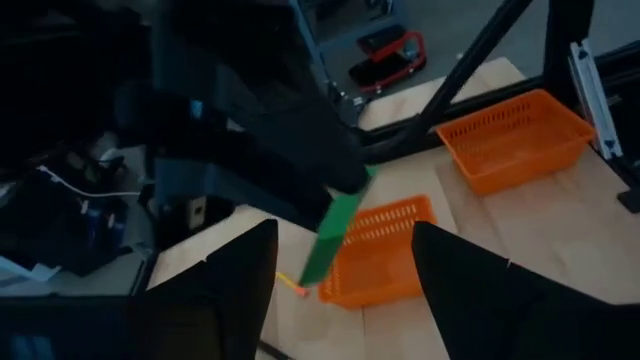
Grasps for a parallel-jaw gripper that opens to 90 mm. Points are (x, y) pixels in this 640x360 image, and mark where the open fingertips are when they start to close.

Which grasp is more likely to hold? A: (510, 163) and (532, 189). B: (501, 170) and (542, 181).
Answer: A

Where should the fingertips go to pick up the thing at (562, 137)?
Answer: [[440, 168], [466, 159]]

